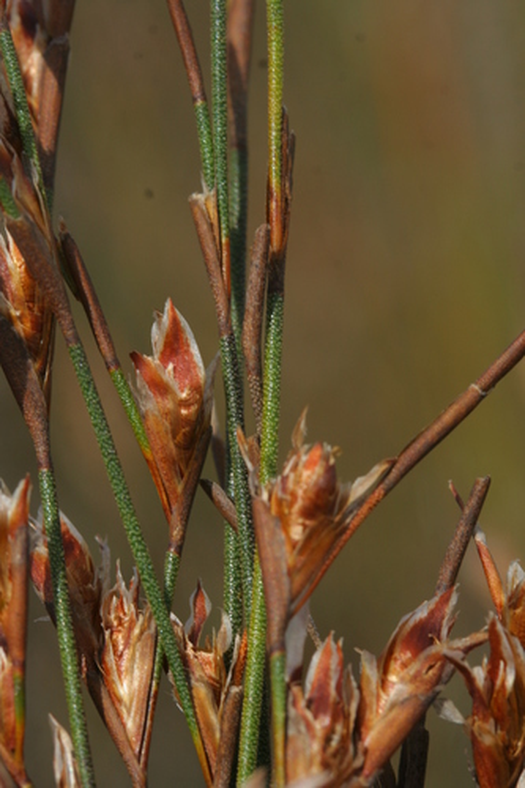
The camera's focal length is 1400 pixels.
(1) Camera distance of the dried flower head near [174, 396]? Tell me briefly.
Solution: Looks like 76 millimeters.
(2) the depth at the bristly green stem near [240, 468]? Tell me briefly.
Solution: 76 millimeters from the camera.
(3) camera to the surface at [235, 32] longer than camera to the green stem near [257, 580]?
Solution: yes
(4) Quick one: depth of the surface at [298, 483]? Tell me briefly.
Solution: About 64 millimeters from the camera.
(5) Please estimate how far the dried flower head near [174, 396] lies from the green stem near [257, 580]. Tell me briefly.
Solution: I get 12 millimeters.
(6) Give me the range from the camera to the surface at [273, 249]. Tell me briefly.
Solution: About 76 millimeters.
